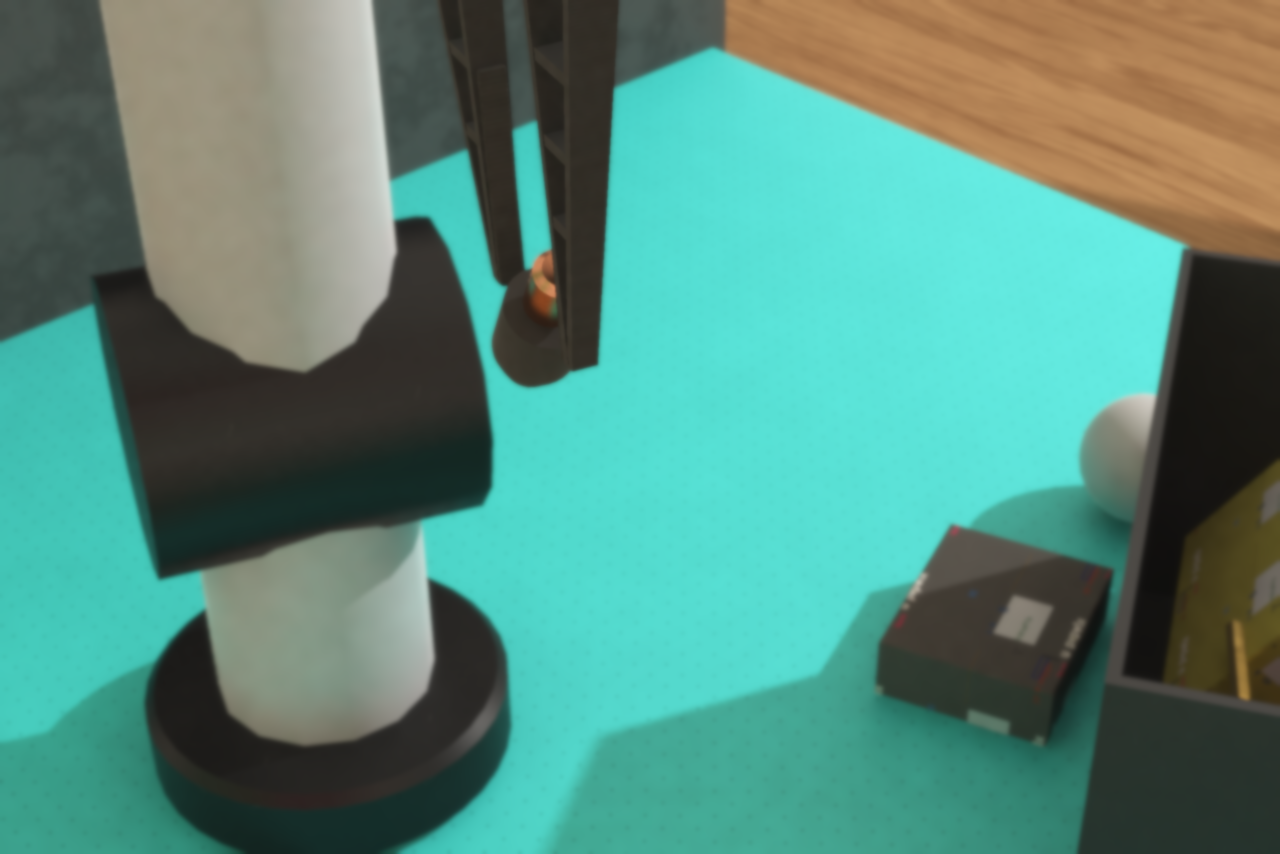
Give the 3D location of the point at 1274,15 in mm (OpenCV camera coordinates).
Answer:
(958, -621, 3024)

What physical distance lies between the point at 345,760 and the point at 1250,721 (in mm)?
334

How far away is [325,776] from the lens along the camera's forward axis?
0.733 meters

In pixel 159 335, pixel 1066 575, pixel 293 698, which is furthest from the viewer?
pixel 1066 575

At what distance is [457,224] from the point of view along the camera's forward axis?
114.3 cm

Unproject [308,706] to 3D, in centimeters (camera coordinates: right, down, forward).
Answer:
(-12.2, 10.3, 73.6)

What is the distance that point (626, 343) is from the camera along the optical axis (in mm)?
1038

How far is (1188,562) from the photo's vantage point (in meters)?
0.771

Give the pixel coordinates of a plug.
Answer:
(530, 328)

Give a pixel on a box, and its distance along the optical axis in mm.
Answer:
(994,633), 804 mm

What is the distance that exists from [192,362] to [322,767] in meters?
0.174

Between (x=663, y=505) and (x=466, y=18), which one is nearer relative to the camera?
(x=466, y=18)

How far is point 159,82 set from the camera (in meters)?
0.603

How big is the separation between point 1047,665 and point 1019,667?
11 mm

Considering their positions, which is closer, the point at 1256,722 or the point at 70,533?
the point at 1256,722

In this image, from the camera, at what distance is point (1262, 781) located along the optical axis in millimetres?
574

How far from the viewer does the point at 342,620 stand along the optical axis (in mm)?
716

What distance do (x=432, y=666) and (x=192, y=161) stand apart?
24.8cm

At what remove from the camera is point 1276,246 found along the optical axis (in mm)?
2453
